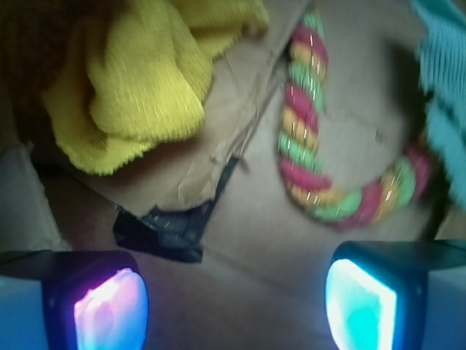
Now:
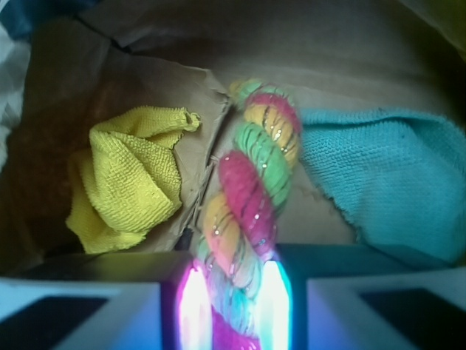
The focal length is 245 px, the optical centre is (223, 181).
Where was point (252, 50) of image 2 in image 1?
out of view
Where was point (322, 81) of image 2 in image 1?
[405, 13]
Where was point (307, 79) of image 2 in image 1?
[390, 7]
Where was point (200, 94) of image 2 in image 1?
out of view
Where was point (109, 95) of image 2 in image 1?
out of view
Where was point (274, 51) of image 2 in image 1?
out of view
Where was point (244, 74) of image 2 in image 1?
out of view
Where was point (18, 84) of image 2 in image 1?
out of view
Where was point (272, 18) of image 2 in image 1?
out of view
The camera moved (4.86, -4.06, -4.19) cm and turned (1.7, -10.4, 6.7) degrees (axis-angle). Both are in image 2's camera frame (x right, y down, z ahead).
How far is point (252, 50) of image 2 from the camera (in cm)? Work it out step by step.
Same point in image 1: out of view, so can't triangulate
Estimated depth ≈ 15.2 cm
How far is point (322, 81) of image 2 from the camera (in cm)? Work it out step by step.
Same point in image 1: (405, 13)
Lens distortion: too large to triangulate
Estimated depth ≈ 14.4 cm
